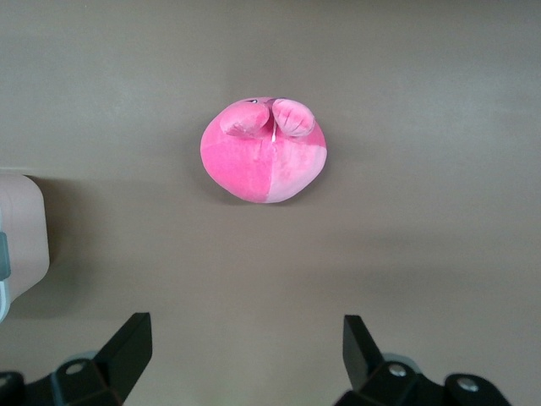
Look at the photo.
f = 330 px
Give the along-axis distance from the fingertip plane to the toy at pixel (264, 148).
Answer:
273 millimeters
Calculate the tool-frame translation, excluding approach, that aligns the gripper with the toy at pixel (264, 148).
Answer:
right by 2 millimeters, then up by 101 millimeters
